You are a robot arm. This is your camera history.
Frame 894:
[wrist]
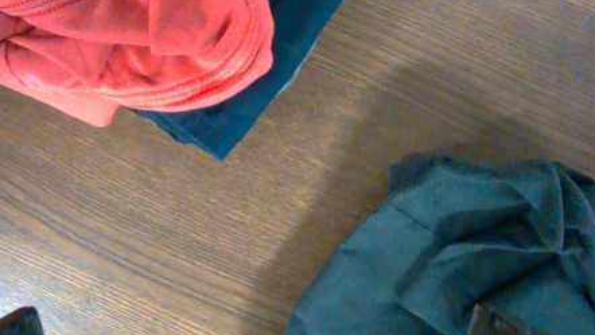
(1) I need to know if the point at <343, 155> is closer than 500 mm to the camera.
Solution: yes
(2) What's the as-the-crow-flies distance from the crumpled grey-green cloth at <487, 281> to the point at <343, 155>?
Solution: approximately 112 mm
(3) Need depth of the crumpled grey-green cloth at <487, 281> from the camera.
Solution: approximately 264 mm
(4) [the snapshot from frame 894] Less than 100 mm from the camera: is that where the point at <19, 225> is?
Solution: no
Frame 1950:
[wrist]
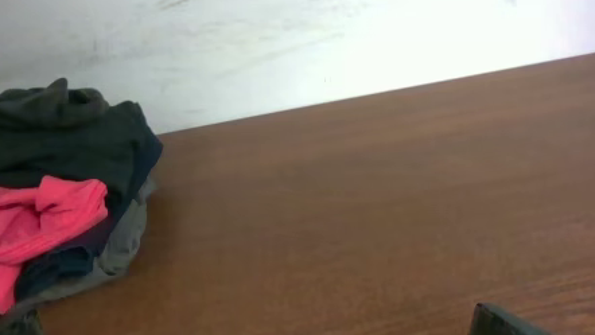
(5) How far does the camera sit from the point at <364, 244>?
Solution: approximately 370 mm
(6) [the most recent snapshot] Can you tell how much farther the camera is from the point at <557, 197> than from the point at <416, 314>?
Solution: approximately 92 mm
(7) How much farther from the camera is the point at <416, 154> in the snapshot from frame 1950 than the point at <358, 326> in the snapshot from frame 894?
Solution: 227 mm
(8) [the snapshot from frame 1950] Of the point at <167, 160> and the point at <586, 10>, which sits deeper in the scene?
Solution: the point at <586, 10>
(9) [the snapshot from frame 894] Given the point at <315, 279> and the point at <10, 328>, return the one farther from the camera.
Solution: the point at <315, 279>
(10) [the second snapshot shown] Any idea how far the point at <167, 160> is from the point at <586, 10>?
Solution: approximately 612 mm
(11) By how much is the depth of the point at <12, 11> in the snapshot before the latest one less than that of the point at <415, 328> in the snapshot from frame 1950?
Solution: 122 mm
